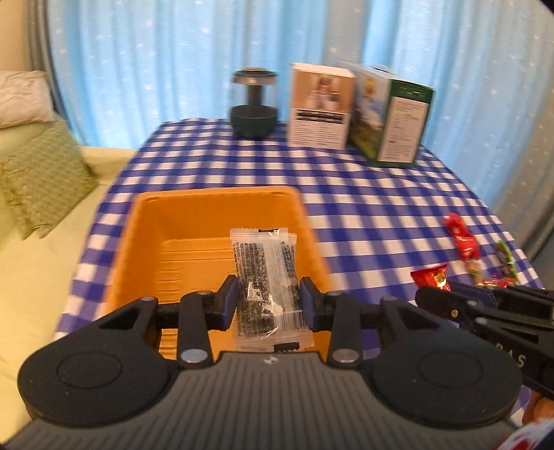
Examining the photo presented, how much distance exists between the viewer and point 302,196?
0.436m

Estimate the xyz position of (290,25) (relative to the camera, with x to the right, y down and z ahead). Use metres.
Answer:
(0.066, -0.635, 0.672)

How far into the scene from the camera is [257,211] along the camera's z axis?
0.345 m

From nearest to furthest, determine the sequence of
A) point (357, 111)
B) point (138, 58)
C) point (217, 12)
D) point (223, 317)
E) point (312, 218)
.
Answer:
point (223, 317)
point (312, 218)
point (357, 111)
point (217, 12)
point (138, 58)

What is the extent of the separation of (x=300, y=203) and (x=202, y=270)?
0.148 m

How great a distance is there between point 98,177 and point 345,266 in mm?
1131

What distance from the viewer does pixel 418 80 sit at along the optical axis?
2.093ft

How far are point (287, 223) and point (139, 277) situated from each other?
19.0cm

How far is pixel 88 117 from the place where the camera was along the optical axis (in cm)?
98.2

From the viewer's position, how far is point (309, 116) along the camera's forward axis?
1.779 ft

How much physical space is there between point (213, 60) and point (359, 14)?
50.0 cm

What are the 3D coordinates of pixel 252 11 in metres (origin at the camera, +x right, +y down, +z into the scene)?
(-0.054, -0.645, 0.613)

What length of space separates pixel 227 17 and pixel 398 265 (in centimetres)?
84.0

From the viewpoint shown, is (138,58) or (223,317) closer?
(223,317)

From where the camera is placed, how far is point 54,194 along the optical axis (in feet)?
2.530

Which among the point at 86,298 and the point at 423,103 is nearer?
the point at 86,298

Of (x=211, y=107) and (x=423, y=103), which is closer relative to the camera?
(x=423, y=103)

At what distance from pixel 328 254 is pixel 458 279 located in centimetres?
21.8

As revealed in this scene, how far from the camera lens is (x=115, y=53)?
768mm

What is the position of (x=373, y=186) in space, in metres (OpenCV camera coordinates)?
(0.202, -0.063, 0.476)

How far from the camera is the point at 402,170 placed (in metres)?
0.535

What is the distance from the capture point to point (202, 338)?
0.223 feet

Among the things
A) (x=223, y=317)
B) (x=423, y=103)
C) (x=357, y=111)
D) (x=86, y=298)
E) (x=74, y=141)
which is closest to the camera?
(x=223, y=317)
